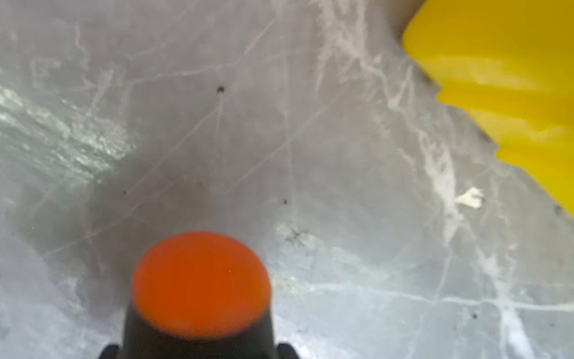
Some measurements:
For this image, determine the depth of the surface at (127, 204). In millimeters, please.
Somewhere near 120 millimeters.
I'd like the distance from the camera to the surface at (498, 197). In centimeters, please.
Looks like 14.4 centimeters.
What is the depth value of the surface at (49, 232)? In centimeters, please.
11.7 centimeters from the camera.
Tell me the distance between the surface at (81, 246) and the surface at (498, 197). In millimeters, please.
roughly 122 millimeters
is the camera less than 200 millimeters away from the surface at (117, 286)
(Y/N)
Y
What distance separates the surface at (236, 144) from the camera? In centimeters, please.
Close to 12.3 centimeters.
